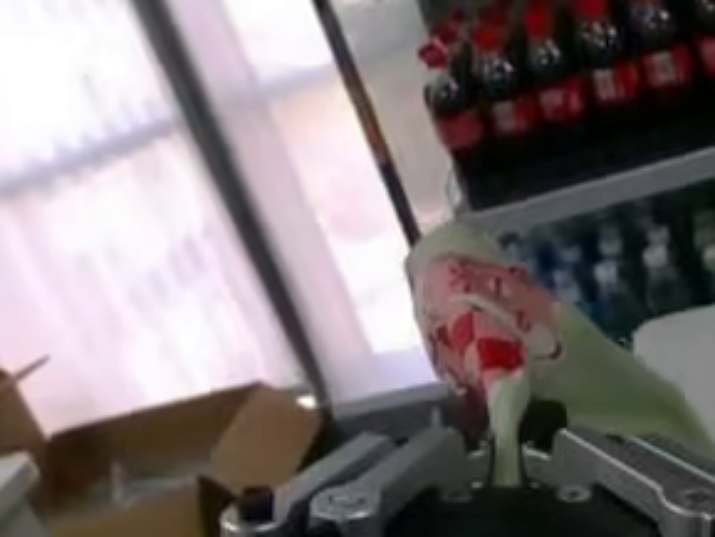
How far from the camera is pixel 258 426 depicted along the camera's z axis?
6.533 feet

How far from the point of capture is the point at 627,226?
4.029ft

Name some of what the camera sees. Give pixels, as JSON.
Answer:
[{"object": "cloth", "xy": [510, 355]}]

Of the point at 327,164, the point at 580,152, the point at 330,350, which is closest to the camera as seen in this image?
the point at 580,152

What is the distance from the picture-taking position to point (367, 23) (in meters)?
1.559

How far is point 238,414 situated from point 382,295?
0.437m

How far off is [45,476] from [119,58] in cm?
111.5

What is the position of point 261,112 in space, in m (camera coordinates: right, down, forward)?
(-0.215, -0.355, 1.873)

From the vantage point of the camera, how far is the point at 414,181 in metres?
1.655

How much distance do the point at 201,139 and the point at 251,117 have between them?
12.9cm

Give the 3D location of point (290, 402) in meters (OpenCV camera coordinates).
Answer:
(-0.160, 0.331, 2.101)

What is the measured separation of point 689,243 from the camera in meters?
1.168

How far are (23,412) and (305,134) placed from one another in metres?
1.063

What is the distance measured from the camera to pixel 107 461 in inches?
90.47

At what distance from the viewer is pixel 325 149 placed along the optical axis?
1.838 m

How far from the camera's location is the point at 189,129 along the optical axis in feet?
6.273

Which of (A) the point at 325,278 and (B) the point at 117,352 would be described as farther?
(B) the point at 117,352

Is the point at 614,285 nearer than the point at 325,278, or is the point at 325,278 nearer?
the point at 614,285
